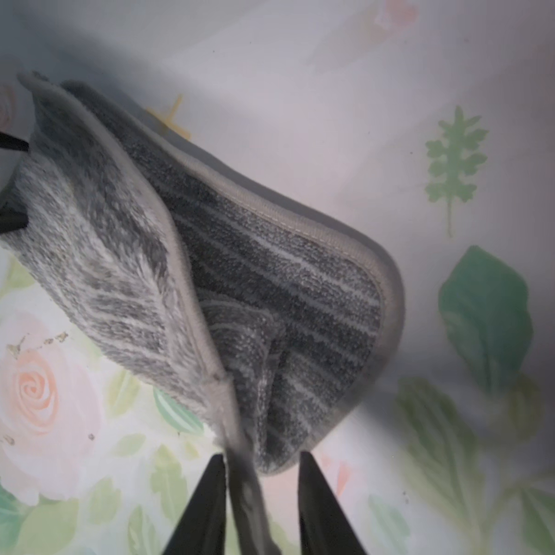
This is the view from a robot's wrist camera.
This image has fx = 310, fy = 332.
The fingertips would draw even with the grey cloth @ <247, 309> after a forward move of 2 in.
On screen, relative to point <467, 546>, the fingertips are higher.
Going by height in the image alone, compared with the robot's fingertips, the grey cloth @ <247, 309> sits higher.
